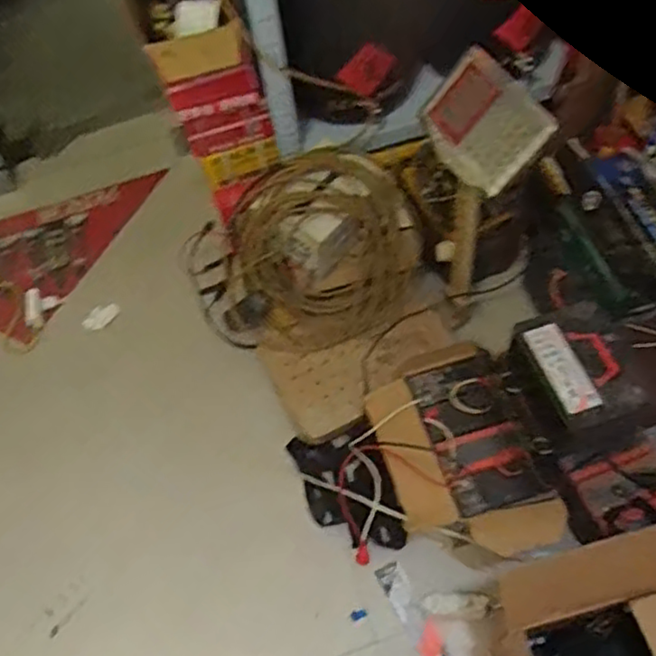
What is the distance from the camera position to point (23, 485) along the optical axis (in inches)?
62.49

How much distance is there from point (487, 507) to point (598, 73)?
36.51 inches

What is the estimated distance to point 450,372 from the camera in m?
1.354

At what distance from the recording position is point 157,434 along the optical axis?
159.5cm

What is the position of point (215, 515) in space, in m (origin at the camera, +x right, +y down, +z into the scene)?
(-0.250, 0.416, 1.467)

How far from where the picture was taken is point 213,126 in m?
1.466

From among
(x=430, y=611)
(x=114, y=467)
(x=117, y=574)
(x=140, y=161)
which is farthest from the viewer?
(x=140, y=161)

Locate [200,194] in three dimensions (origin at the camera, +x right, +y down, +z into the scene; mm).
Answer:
(-356, -371, 1838)

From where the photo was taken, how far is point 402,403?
132.1 centimetres

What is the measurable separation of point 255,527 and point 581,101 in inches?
46.17

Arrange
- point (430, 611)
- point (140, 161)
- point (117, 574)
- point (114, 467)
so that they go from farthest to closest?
1. point (140, 161)
2. point (114, 467)
3. point (117, 574)
4. point (430, 611)

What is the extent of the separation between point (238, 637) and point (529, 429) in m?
0.720

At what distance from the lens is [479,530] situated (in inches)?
46.69

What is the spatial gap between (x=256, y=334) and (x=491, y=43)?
0.852m

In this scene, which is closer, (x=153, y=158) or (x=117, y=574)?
(x=117, y=574)

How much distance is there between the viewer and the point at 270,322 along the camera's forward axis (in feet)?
5.067

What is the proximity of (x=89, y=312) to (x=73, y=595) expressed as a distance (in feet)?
2.302

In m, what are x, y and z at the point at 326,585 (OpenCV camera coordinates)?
(-0.003, 0.531, 1.363)

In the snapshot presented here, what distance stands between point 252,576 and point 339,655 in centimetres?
23.9

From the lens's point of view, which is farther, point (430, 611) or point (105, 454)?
point (105, 454)

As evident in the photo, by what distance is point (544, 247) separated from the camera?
4.904 ft

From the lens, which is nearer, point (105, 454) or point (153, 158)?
point (105, 454)

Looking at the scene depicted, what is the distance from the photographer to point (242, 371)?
159.9 cm
